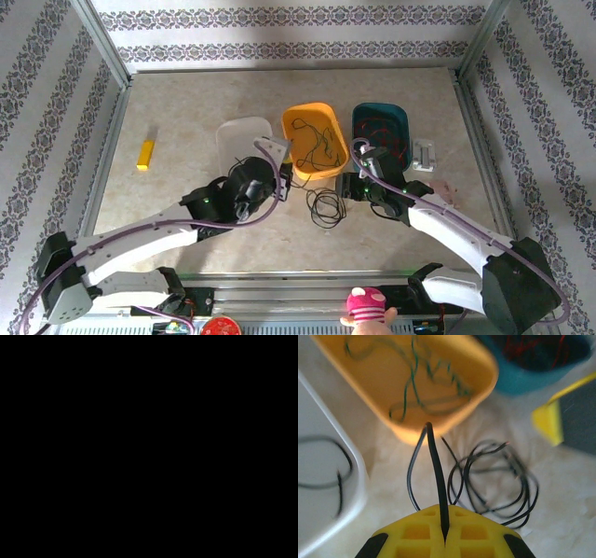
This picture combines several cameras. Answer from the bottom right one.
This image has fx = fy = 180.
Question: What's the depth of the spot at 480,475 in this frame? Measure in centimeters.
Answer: Estimated at 24.5 cm.

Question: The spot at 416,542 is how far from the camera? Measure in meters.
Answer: The spot at 416,542 sits about 0.060 m away.

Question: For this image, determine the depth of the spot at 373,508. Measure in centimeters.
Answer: That's 21.6 cm.

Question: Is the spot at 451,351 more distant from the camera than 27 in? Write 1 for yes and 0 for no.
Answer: 0

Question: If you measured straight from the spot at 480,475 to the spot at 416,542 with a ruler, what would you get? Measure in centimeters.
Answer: Best guess: 19.4 cm.

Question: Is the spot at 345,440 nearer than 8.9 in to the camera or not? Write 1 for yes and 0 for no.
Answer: 1

